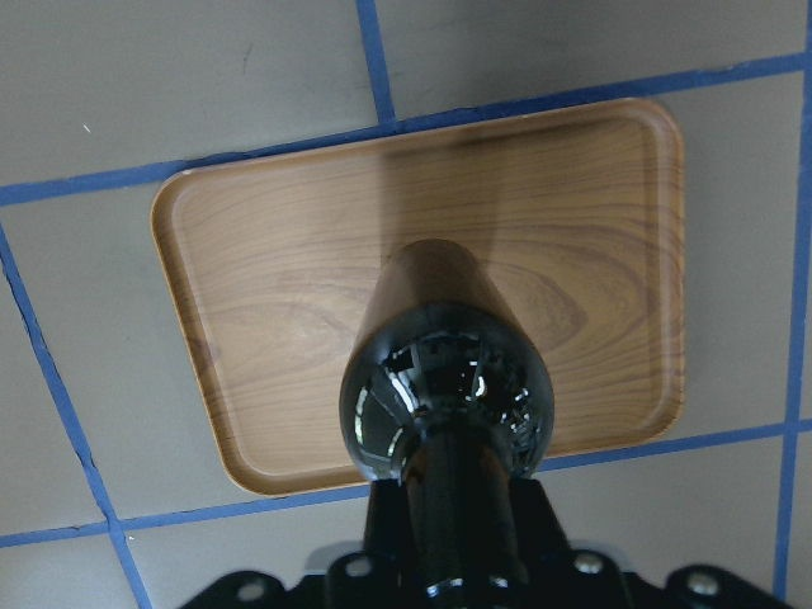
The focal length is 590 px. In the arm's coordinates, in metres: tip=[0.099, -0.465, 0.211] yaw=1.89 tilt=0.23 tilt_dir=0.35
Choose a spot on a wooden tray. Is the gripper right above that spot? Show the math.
Wooden tray: pixel (562, 197)
Going straight down, the gripper lands at: (426, 286)
Gap right in the picture ≈ 0.080 m
Gap up in the picture ≈ 0.055 m
Picture right, in the arm's axes = (cos(yaw), sin(yaw)) = (cos(1.89), sin(1.89)) = (-0.314, 0.949)
Picture up, in the arm's axes = (-sin(yaw), cos(yaw)) = (-0.949, -0.314)
Move = gap right × picture right + gap up × picture up = 0.080 × (-0.314, 0.949) + 0.055 × (-0.949, -0.314) = (-0.077, 0.059) m
New position = tip + move = (0.099, -0.465) + (-0.077, 0.059) = (0.022, -0.406) m
Length of the move = √((-0.077)² + 0.059²) = 0.097 m
Lined up (within 0.02 m)? 0.097 ≥ 0.02, so no
